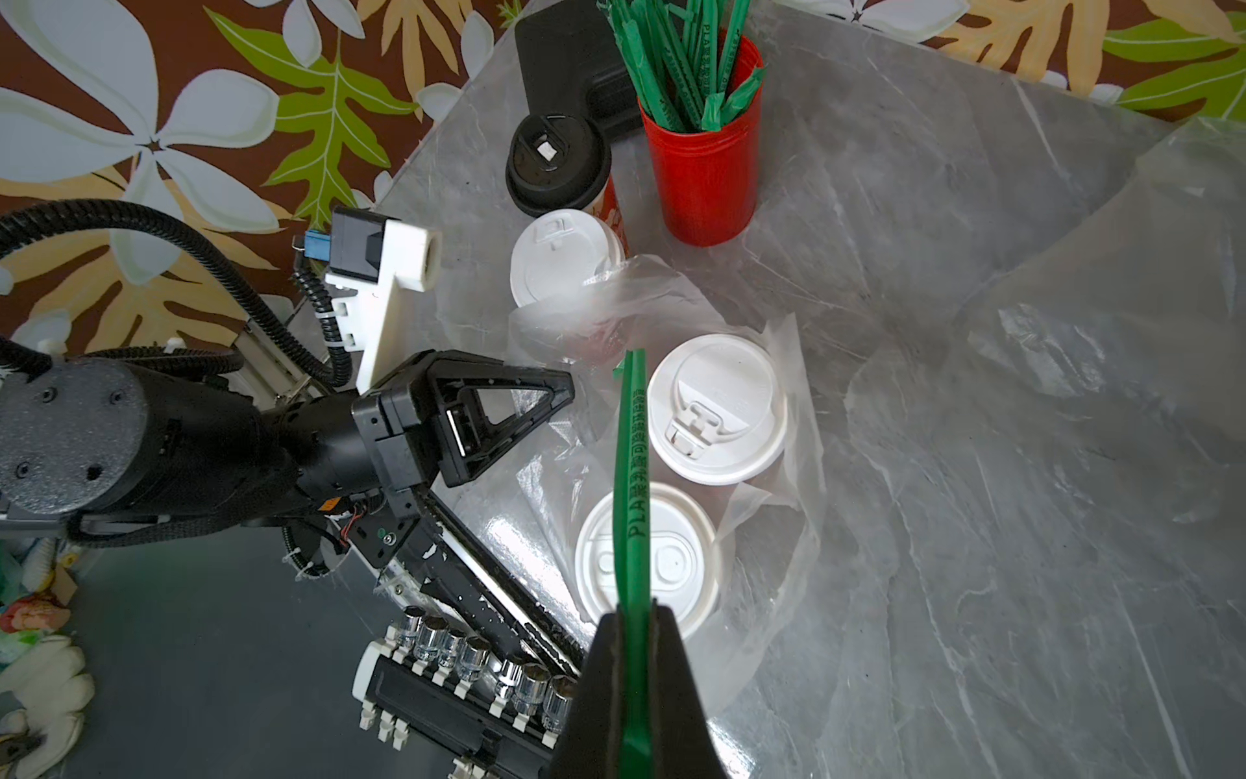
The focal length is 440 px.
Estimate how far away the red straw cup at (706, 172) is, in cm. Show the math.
Real size ≈ 9.6 cm
Edge pixels: (656, 181), (759, 163)
Size in the image = sqrt((759 - 656)^2 + (181 - 163)^2) = 105 px
Distance = focal length * real size / size in the image = 440 * 9.6 / 105 = 40.2 cm
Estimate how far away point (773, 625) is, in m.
0.391
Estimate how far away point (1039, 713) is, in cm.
33.6
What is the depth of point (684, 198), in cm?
43.0
